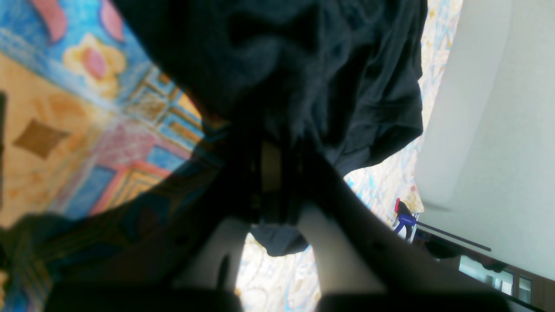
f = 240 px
Check whether the distance from the camera to the surface at <474, 160> exceeds 300 millimeters. Reply YES or NO.
YES
Find the depth of the surface at <519, 247>.
538 millimeters
distance camera the surface at <505, 141>
500 millimeters
Please estimate how far the surface at <505, 141> lies from the surface at <519, 247>.
254 millimeters
distance camera the surface at <546, 211>
490 millimeters
I'm trying to tell which is farther from the camera, the surface at <544, 49> or the surface at <494, 249>.
The surface at <494, 249>
Say whether the surface at <528, 68> is located less than 730 millimeters from the camera that shot this. Reply YES or NO.
YES
What is the direct line distance between the surface at <474, 160> and the surface at <544, 49>?
242 millimeters
